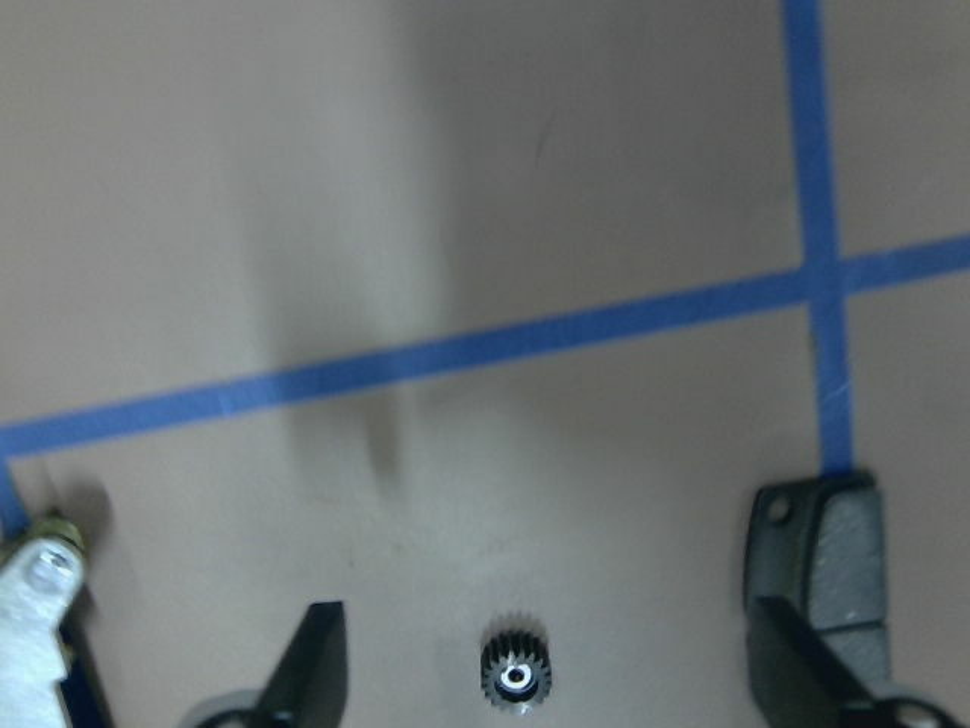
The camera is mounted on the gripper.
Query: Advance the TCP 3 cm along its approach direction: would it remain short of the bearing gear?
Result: yes
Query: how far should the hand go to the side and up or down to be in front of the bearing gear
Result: left 0.4 cm / down 4.3 cm
